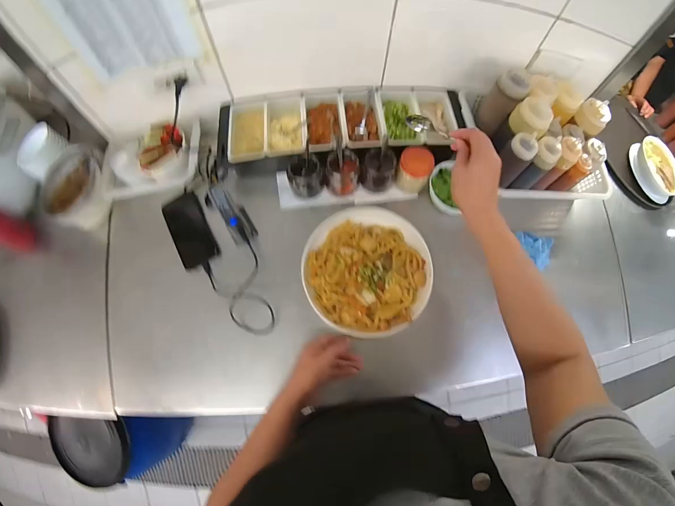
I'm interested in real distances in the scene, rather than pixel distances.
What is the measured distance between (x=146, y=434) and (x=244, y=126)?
933mm

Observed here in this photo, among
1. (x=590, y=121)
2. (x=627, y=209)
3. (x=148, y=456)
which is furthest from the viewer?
(x=148, y=456)

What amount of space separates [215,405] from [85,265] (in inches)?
16.75

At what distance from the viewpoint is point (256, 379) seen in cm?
63.3

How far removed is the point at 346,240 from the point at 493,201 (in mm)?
290

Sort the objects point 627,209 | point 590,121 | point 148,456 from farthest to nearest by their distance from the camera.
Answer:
1. point 148,456
2. point 627,209
3. point 590,121

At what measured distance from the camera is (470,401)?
1369mm

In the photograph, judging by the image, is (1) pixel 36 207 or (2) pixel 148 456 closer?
(1) pixel 36 207

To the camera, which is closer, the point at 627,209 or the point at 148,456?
the point at 627,209

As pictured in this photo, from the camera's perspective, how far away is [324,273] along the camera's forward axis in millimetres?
609

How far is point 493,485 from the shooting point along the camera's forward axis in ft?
0.631

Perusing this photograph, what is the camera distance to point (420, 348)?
0.794 metres

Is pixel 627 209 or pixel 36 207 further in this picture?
pixel 627 209

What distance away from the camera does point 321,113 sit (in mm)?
667

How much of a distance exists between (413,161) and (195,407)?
632 mm

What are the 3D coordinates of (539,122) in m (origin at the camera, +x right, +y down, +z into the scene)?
(0.361, -0.248, 0.534)

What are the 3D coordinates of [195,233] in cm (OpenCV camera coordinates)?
(-28.9, -4.5, 67.8)

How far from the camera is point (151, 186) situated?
64.4 cm

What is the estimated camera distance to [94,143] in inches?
25.36

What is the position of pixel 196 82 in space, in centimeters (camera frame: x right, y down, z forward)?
(-25.9, -32.1, 56.1)

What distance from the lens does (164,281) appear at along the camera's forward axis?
2.077ft

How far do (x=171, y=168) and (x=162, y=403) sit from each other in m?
0.464

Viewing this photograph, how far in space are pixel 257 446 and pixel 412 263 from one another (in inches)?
15.92
